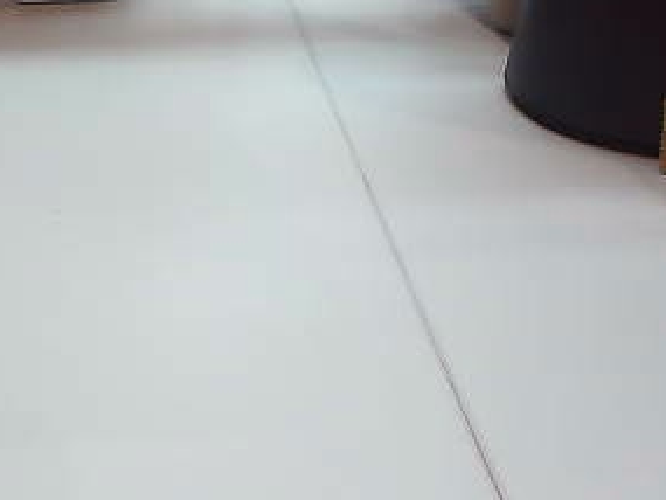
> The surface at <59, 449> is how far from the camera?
32.9 cm
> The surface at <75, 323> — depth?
39.0 cm
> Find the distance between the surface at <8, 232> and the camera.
44.8 cm
